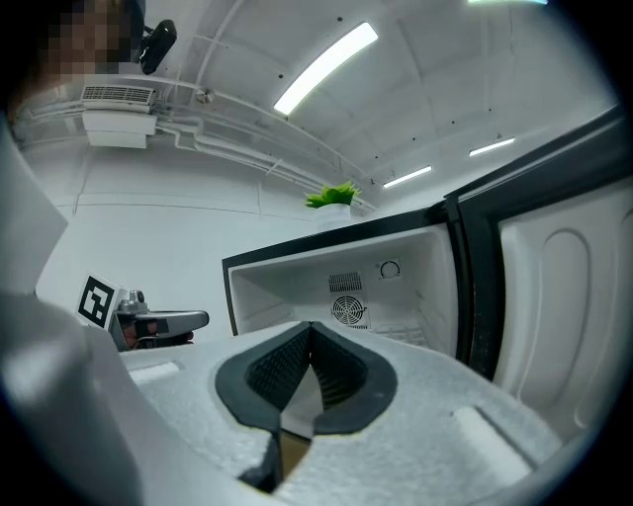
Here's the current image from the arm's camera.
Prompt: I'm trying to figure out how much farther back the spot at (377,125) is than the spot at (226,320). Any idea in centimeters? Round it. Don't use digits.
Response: seventy-eight centimetres

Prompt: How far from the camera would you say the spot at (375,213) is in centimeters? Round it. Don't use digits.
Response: four hundred eighty-six centimetres

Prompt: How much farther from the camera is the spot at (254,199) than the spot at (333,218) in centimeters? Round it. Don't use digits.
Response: one hundred ninety-nine centimetres

